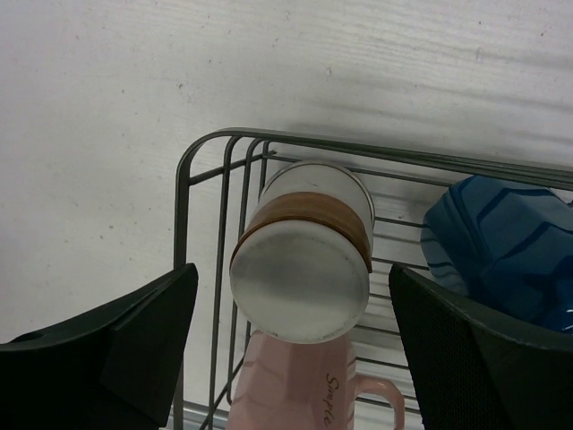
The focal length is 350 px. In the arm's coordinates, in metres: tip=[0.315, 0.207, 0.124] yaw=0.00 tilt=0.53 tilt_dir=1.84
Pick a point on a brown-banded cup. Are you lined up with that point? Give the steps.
Brown-banded cup: at (303, 260)
Where the gripper would land: (290, 262)
Error right in the image ≈ 0.006 m
Error up in the image ≈ 0.002 m
Image right, in the arm's axes = (cos(yaw), sin(yaw)) = (cos(0.00), sin(0.00)) = (1.000, 0.000)
Image up, in the arm's axes = (-sin(yaw), cos(yaw)) = (0.000, 1.000)
Move = error right × image right + error up × image up = 0.006 × (1.000, 0.000) + 0.002 × (0.000, 1.000) = (0.006, 0.002) m
Goal = tip + move = (0.315, 0.207) + (0.006, 0.002) = (0.321, 0.209) m
Distance to move = √(0.006² + 0.002²) = 0.006 m
Lined up (within 0.02 m)? 0.006 < 0.02, so yes
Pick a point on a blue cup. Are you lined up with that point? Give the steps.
Blue cup: at (501, 241)
Where the gripper would land: (290, 262)
Error right in the image ≈ 0.090 m
Error up in the image ≈ 0.006 m
Image right, in the arm's axes = (cos(yaw), sin(yaw)) = (cos(0.00), sin(0.00)) = (1.000, 0.000)
Image up, in the arm's axes = (-sin(yaw), cos(yaw)) = (0.000, 1.000)
Move = error right × image right + error up × image up = 0.090 × (1.000, 0.000) + 0.006 × (0.000, 1.000) = (0.090, 0.006) m
Goal = tip + move = (0.315, 0.207) + (0.090, 0.006) = (0.405, 0.213) m
Distance to move = √(0.090² + 0.006²) = 0.090 m
Lined up (within 0.02 m)? 0.090 ≥ 0.02, so no
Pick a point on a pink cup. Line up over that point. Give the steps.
Pink cup: at (295, 385)
Where the gripper would land: (290, 262)
Error right in the image ≈ -0.001 m
Error up in the image ≈ -0.091 m
Image right, in the arm's axes = (cos(yaw), sin(yaw)) = (cos(0.00), sin(0.00)) = (1.000, 0.000)
Image up, in the arm's axes = (-sin(yaw), cos(yaw)) = (0.000, 1.000)
Move = error right × image right + error up × image up = -0.001 × (1.000, 0.000) + (-0.091) × (0.000, 1.000) = (-0.001, -0.091) m
Goal = tip + move = (0.315, 0.207) + (-0.001, -0.091) = (0.314, 0.116) m
Distance to move = √((-0.001)² + (-0.091)²) = 0.091 m
Already lined up (within 0.02 m)? 0.091 ≥ 0.02, so no
